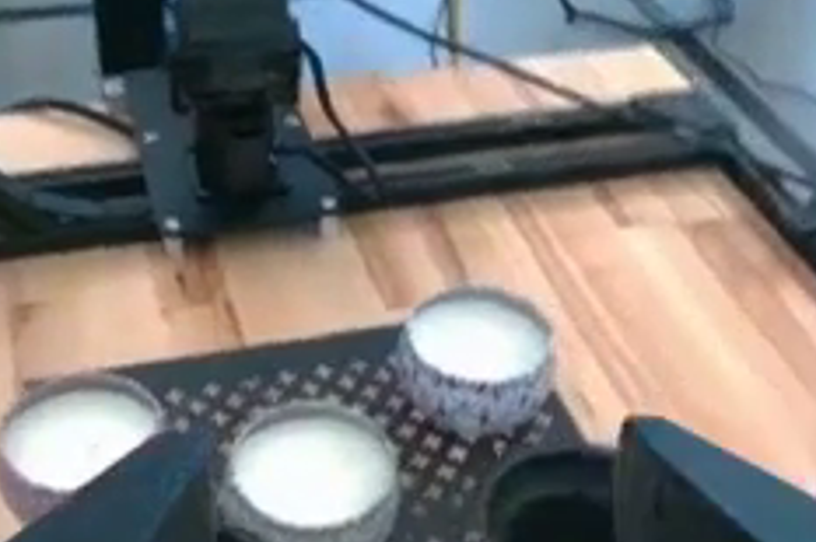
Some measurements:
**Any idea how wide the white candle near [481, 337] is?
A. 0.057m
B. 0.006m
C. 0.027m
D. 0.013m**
A.

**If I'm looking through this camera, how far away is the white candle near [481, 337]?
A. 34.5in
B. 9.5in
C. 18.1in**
C.

